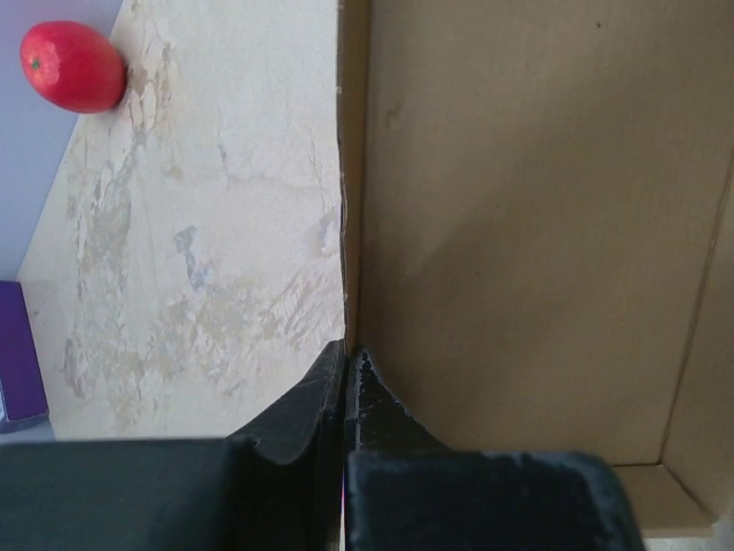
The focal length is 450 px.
Which is more close to camera, the spot at pixel (181, 351) or the spot at pixel (578, 28)? Answer: spot at pixel (578, 28)
is the spot at pixel (34, 71) further away than 200 millimeters from cam
True or false? Answer: True.
Which sits closer to the camera, the spot at pixel (685, 474) or the spot at pixel (208, 227), in this frame? Answer: spot at pixel (685, 474)
how far away is the spot at pixel (552, 365) from the camera in this shot
Measure in millimetres. Roughly is fine. Leave out the unit. Answer: 166
Need depth of the spot at pixel (374, 224) from the camera. Measure in millimetres. Roughly is fine. Leave out the unit. Answer: 150
Between the spot at pixel (34, 71) and the spot at pixel (208, 227), what's the distance (millimetres)? Roughly is fine. Leave out the unit. Answer: 214
